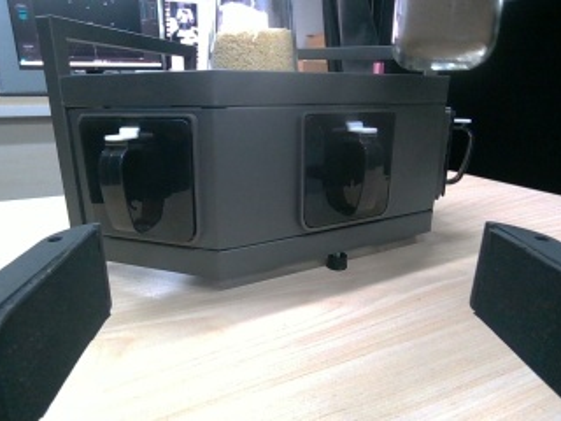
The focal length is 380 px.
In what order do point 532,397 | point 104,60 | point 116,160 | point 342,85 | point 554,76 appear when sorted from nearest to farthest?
point 532,397 < point 116,160 < point 342,85 < point 554,76 < point 104,60

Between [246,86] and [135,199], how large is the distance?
9.3 centimetres

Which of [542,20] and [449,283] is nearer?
[449,283]

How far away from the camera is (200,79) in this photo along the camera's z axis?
21.2cm

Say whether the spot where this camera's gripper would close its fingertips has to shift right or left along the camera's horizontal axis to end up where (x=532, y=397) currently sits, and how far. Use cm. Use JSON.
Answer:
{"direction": "right", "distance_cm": 10.7}

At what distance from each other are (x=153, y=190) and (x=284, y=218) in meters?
0.09

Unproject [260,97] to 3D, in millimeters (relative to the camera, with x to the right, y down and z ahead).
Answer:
(-13, -68, 230)

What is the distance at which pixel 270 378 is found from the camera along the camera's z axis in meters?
0.18

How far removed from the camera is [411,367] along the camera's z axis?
18.7cm

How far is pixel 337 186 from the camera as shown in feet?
0.89

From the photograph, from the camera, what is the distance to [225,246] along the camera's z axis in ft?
0.79

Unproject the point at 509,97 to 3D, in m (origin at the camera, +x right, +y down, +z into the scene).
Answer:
(0.736, -0.366, 1.283)

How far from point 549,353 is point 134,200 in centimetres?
20.3

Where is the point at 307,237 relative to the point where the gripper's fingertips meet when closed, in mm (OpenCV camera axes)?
(18, 12, 163)

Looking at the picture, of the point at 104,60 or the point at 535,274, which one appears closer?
the point at 535,274

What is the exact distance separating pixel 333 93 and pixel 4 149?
1539mm

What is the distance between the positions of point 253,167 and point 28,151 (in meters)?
1.50

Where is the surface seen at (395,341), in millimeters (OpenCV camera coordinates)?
(61, 70, 208)

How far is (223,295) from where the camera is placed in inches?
9.94

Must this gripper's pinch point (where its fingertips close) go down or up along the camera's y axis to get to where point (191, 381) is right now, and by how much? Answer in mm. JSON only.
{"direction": "down", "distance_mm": 71}

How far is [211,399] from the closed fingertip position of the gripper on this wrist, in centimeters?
9.3

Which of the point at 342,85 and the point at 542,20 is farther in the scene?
the point at 542,20

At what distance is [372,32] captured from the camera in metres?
1.55

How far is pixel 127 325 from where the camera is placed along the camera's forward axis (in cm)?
21.3

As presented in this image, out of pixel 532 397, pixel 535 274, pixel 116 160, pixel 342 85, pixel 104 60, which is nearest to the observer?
pixel 535 274

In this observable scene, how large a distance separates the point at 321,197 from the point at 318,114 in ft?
0.18

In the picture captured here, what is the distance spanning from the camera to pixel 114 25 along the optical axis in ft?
5.65
